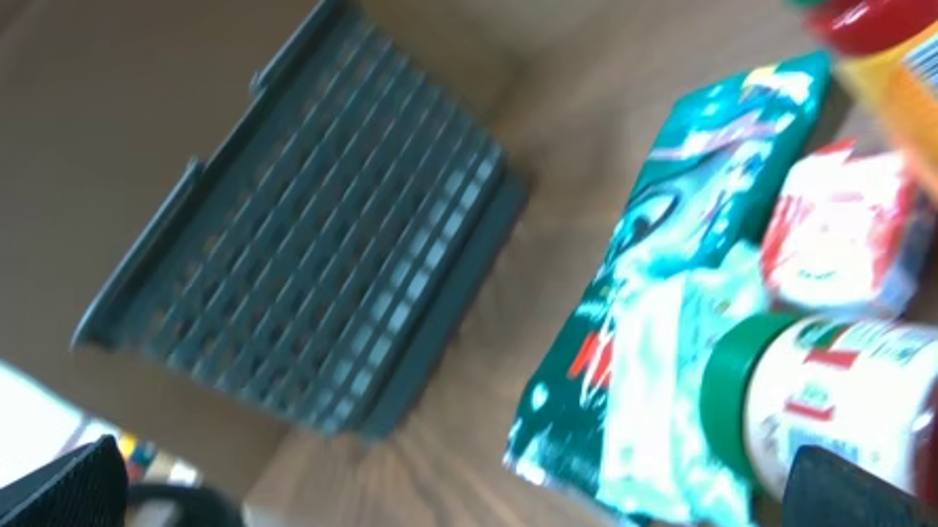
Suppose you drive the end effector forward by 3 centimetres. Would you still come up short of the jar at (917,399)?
yep

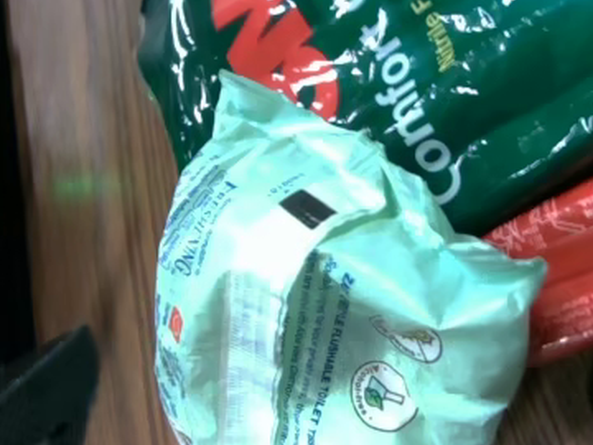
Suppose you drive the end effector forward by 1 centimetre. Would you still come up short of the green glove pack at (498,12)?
yep

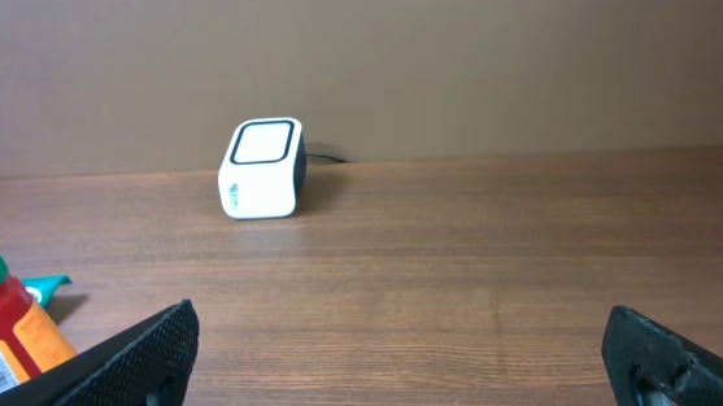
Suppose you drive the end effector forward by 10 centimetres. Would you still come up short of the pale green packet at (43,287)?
yep

